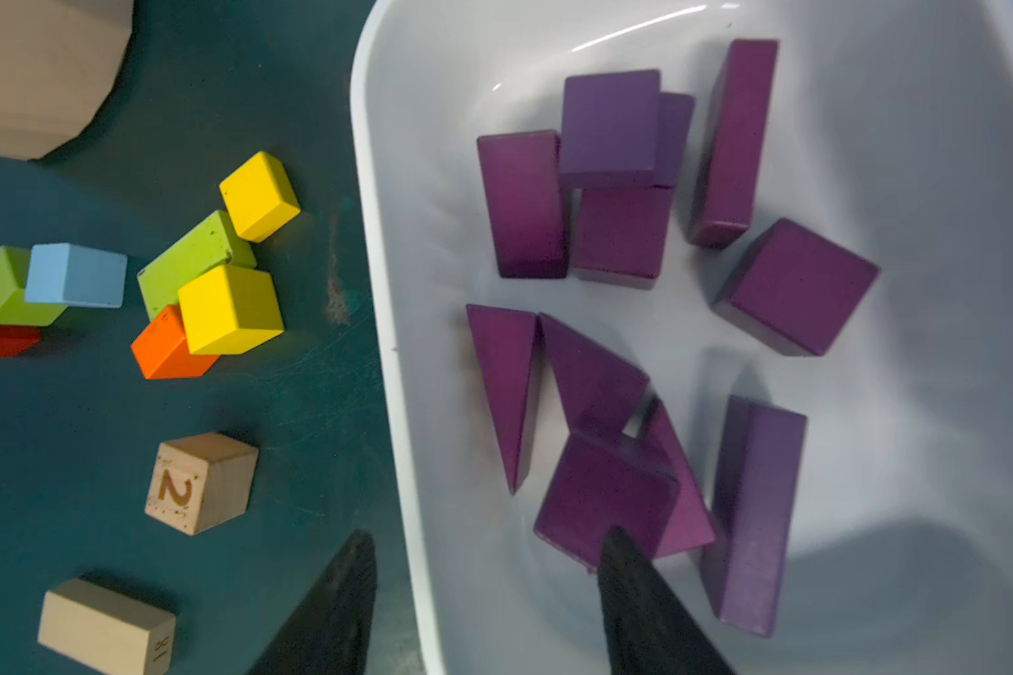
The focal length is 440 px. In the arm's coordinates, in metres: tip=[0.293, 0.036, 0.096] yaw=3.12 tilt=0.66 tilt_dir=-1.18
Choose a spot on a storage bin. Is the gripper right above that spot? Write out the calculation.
Storage bin: pixel (951, 225)
Spot straight below the gripper: (543, 477)
Gap right in the image ~ 0.115 m
Gap up in the image ~ 0.076 m
Image right, in the arm's axes = (cos(yaw), sin(yaw)) = (cos(3.12), sin(3.12)) = (-1.000, 0.022)
Image up, in the arm's axes = (-sin(yaw), cos(yaw)) = (-0.022, -1.000)
Move = gap right * image right + gap up * image up = 0.115 * (-1.000, 0.022) + 0.076 * (-0.022, -1.000) = (-0.117, -0.073) m
Goal = tip + move = (0.293, 0.036) + (-0.117, -0.073) = (0.176, -0.037) m
Length of the move = sqrt((-0.117)**2 + (-0.073)**2) = 0.138 m
Lined up (within 0.02 m)? 0.138 >= 0.02, so no
